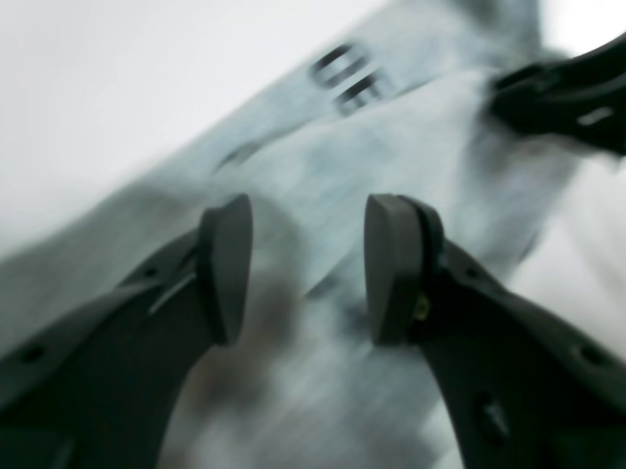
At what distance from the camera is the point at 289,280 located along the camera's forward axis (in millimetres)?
176

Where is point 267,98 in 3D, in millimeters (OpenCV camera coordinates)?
(-23, -69, 182)

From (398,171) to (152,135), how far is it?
12.7 centimetres

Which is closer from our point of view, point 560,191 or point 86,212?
point 86,212

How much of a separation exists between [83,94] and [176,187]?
57 millimetres

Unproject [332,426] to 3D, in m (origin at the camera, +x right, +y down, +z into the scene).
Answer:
(0.009, 0.093, 0.170)

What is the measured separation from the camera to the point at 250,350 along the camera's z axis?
16.6cm

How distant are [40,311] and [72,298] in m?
0.012

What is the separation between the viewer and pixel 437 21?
22.0 centimetres

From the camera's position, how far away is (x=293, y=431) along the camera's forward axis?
16.6 cm

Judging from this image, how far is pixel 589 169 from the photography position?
25.3 centimetres

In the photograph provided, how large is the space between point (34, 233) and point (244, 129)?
100 millimetres

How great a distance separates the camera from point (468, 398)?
0.078 m

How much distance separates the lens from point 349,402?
17.4 cm

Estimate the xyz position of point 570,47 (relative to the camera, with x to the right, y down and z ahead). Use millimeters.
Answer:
(191, -140, 260)

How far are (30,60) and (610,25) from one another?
1.285 feet

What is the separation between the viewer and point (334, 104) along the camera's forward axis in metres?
0.194

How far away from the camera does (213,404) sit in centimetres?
15.8

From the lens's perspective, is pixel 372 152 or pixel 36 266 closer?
pixel 36 266

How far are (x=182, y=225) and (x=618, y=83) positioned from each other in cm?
24.7

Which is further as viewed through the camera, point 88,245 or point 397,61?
point 397,61
